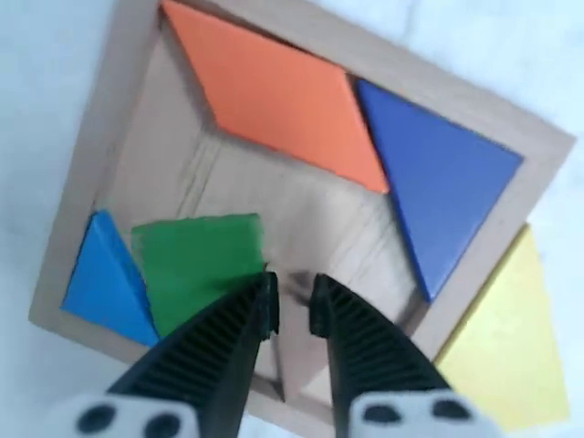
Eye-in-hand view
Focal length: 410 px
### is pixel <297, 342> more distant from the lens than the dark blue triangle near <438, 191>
Yep

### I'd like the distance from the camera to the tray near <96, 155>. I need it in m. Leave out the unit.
0.116

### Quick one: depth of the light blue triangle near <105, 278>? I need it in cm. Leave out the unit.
12.8

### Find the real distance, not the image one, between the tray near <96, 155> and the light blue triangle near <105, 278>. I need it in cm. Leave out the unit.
3.9

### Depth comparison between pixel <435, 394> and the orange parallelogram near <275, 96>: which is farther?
orange parallelogram near <275, 96>

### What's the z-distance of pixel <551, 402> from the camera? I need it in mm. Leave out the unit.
130

